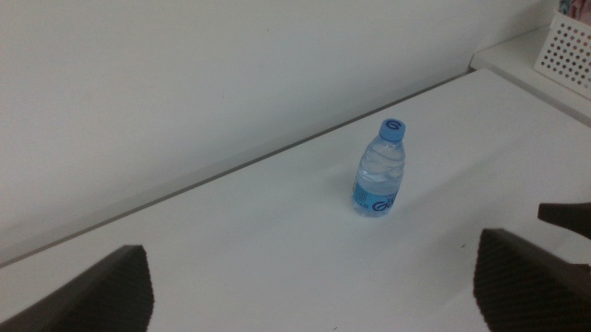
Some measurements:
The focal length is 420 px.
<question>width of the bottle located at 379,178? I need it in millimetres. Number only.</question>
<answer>60</answer>
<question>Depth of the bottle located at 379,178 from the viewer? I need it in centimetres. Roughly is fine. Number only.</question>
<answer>58</answer>
